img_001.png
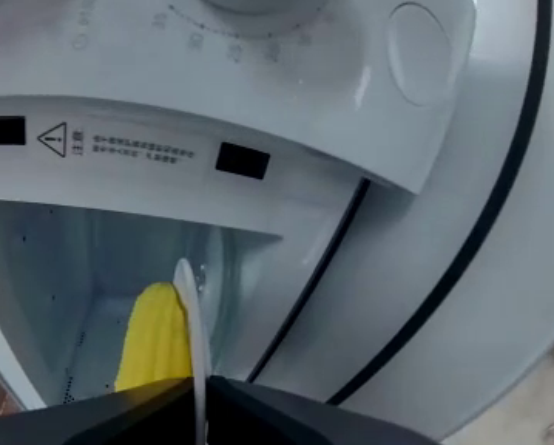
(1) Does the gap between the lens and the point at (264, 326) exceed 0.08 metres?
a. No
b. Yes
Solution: b
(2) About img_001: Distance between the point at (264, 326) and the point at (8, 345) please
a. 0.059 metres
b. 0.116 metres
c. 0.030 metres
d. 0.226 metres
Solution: d
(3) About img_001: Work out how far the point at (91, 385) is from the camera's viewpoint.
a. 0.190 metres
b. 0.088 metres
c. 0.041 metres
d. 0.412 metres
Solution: a
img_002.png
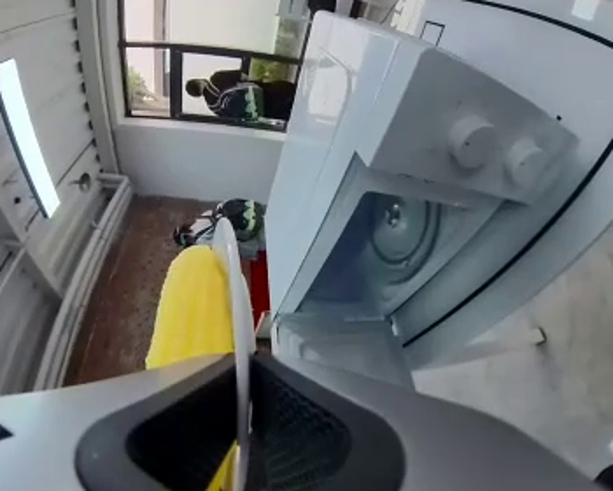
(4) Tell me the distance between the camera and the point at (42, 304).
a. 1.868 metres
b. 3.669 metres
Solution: a
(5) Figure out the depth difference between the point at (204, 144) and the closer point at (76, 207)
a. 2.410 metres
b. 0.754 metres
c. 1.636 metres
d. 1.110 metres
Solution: b
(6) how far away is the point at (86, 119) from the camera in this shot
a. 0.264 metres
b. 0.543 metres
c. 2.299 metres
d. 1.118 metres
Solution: c
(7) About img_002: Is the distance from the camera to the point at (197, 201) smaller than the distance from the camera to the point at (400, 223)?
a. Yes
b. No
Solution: b
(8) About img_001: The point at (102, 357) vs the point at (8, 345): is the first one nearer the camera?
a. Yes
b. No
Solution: b
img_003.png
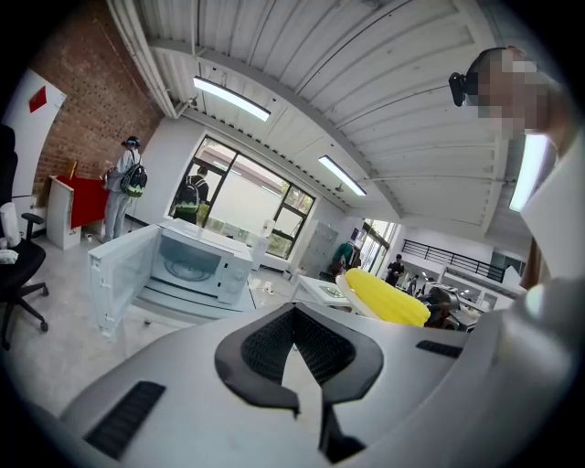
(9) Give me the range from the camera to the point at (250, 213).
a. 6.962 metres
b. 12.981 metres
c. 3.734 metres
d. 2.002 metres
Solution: c
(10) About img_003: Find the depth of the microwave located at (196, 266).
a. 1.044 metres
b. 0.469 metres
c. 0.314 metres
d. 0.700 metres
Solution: d
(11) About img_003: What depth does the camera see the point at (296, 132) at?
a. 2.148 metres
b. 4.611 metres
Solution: a
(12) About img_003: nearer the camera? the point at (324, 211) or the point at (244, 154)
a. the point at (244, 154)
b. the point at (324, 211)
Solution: a
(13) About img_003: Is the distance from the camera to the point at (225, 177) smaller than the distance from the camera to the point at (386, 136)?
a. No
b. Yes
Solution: a
